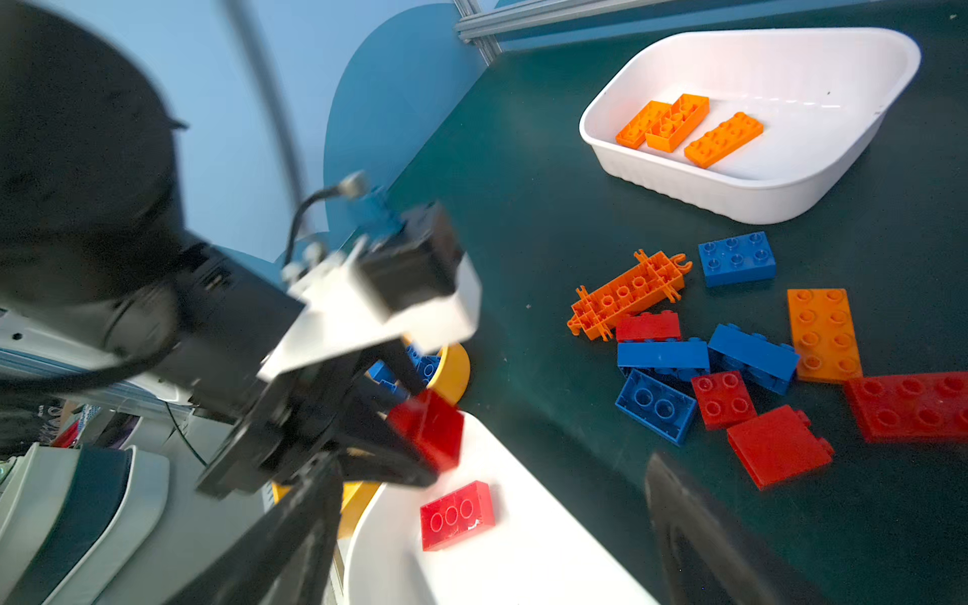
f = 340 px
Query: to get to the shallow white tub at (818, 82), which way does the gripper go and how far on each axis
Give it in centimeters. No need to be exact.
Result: 32 cm right, 10 cm up, 29 cm forward
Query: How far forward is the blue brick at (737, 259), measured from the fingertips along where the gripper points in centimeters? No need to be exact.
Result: approximately 19 cm
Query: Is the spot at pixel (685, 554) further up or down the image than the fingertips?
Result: down
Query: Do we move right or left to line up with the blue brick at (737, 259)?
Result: right
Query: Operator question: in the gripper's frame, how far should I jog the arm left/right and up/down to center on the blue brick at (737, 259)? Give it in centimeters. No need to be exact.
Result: 21 cm right, 3 cm down
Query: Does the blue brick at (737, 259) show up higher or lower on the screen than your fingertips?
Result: higher
